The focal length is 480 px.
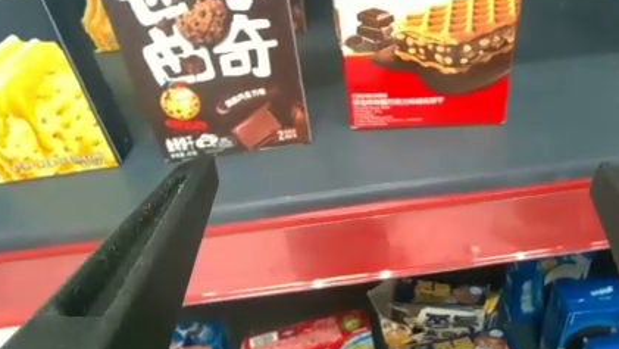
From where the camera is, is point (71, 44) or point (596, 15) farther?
point (596, 15)

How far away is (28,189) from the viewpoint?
312 mm

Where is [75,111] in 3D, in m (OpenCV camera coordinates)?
(-0.130, -0.035, 0.290)

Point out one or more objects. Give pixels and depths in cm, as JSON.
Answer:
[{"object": "wafer box", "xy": [433, 21], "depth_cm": 26.1}, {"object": "brown cookie box", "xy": [197, 36], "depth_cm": 25.8}]

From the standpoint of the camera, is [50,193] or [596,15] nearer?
[50,193]

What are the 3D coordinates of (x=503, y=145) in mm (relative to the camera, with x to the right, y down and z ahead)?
(115, -18, 276)

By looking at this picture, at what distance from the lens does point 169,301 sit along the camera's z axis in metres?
0.100

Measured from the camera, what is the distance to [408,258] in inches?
9.97

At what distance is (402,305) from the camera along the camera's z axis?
0.517m

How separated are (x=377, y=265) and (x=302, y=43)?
0.238 metres

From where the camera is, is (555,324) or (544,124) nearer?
(544,124)

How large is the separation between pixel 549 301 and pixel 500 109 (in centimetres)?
37.7

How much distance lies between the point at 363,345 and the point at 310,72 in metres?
0.361

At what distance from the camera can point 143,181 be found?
29.9 centimetres

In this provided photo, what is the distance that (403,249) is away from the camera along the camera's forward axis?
252 mm

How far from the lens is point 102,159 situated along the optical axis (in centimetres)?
31.1

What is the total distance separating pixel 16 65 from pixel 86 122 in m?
0.042

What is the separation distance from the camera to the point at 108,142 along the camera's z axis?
304 millimetres
